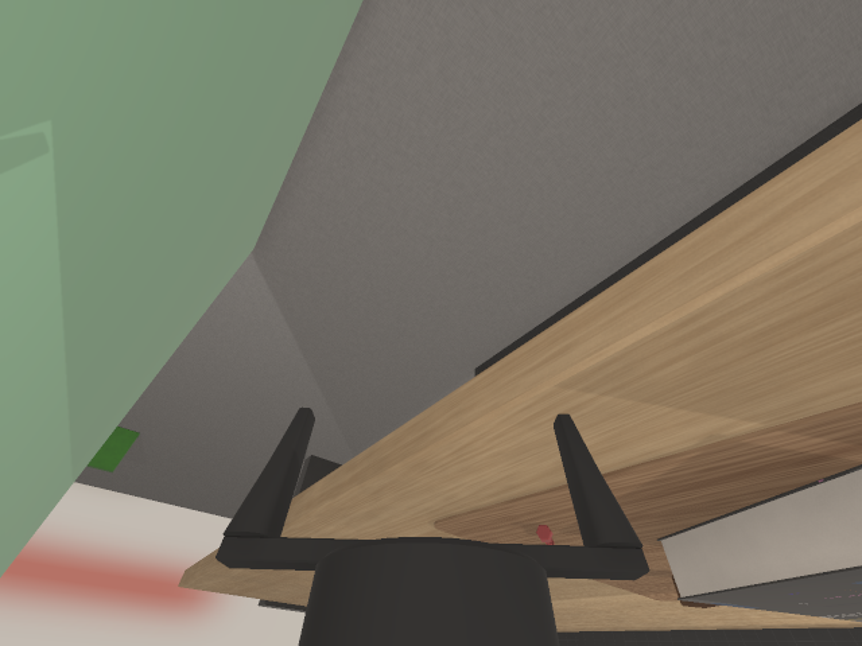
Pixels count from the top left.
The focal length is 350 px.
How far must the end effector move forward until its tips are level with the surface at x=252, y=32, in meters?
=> 0.383 meters or so.
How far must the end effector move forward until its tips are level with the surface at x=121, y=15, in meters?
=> 0.186 meters or so.
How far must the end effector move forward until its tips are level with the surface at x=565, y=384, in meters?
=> 0.007 meters or so.
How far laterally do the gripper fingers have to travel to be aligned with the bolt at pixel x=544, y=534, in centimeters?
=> 7.8 centimeters right, roughly.
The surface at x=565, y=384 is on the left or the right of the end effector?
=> It's right for the surface at x=565, y=384.
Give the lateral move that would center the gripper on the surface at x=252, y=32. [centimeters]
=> 19.3 centimeters left to line up with the surface at x=252, y=32.
